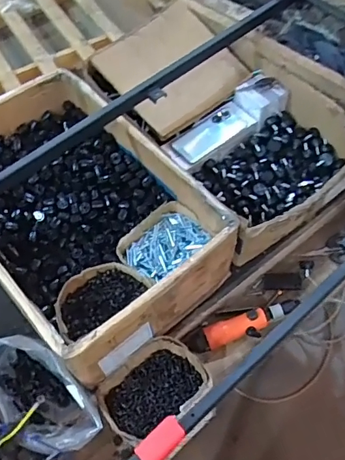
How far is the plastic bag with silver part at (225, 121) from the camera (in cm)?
100.1
